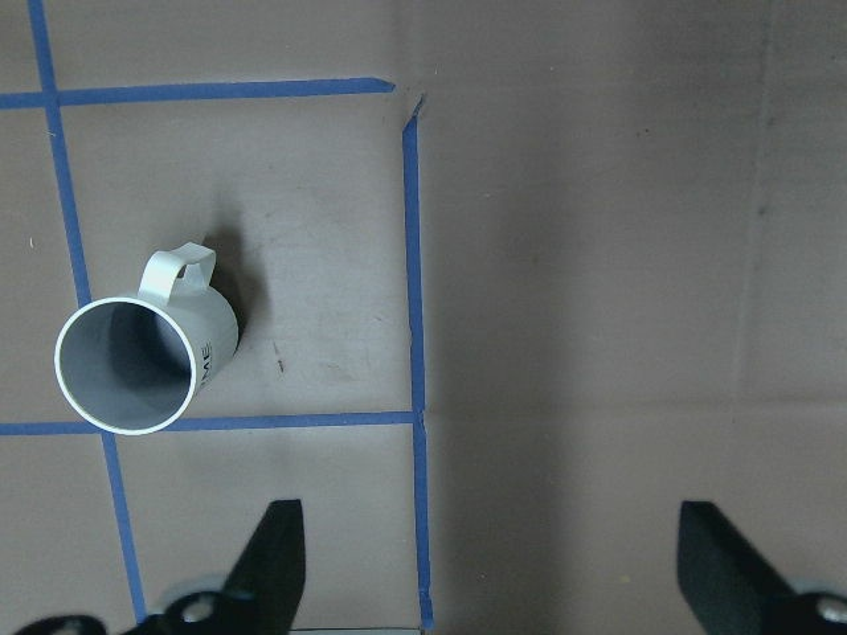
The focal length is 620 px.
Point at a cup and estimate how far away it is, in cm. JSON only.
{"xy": [136, 353], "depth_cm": 43.9}
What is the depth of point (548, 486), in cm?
48.7
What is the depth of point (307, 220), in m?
0.433
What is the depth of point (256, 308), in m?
0.450
